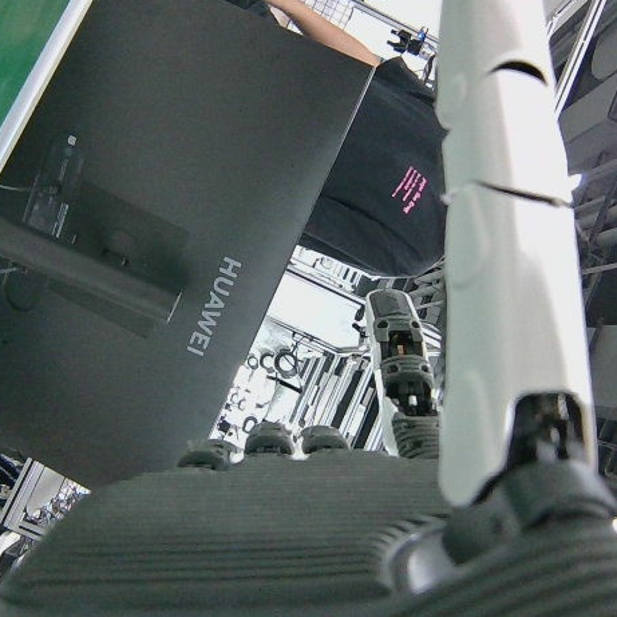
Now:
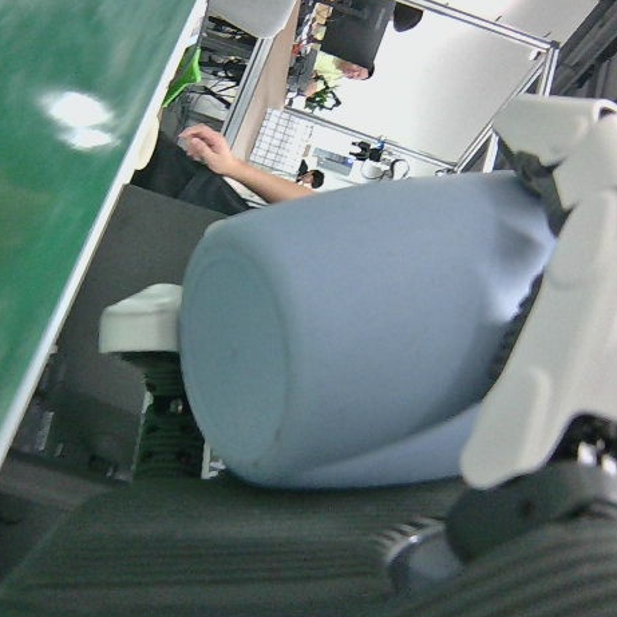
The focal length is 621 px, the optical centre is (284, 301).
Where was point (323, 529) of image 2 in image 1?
on the gripper
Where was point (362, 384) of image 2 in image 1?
out of view
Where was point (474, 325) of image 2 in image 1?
out of view
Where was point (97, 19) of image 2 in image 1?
out of view
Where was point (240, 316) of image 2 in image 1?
out of view
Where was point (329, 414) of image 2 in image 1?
out of view
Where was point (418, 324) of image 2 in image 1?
out of view
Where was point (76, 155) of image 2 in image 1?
out of view
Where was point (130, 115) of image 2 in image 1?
out of view
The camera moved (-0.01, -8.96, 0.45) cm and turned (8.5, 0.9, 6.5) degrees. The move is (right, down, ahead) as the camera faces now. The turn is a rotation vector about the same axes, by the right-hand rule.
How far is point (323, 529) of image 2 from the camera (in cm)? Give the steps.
In image 1: it moves with the camera, so can't triangulate
Estimated depth ~ 8.1 cm
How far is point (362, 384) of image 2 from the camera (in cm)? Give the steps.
In image 1: out of view, so can't triangulate
Estimated depth ~ 9.2 cm
